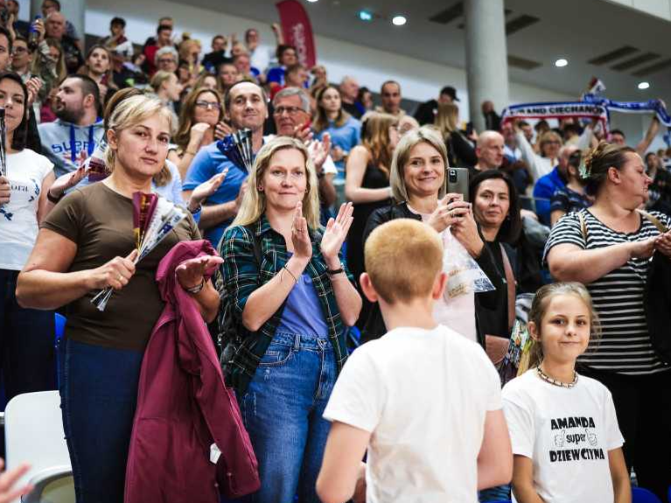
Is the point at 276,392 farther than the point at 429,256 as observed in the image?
Yes

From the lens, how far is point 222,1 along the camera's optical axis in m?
11.3

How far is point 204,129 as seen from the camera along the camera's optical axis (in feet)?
12.8

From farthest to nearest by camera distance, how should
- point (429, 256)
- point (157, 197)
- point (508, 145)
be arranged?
point (508, 145)
point (157, 197)
point (429, 256)

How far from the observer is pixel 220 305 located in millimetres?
2369

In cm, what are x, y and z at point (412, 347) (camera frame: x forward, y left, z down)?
(144, -16, 20)

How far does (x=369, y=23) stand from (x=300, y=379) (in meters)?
11.0

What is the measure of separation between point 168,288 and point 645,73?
14.5 meters

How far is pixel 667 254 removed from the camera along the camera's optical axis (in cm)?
280

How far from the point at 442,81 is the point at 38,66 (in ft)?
33.0

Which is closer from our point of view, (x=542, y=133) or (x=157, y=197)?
(x=157, y=197)

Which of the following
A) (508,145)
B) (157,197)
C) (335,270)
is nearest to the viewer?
(157,197)

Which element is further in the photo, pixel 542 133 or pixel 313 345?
pixel 542 133

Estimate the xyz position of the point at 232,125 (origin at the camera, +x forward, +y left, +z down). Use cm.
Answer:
(398, 59, -72)

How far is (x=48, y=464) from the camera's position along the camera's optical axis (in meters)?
2.44

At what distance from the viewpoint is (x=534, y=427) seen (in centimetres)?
214

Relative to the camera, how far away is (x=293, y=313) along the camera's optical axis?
7.53ft

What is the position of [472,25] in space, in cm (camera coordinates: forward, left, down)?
(992, -191, -315)

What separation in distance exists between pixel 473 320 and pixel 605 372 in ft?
2.01

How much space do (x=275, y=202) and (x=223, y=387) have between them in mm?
776

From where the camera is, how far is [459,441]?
1.44 meters

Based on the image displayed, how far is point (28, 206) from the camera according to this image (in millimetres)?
2894

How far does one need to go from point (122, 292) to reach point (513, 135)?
253 inches
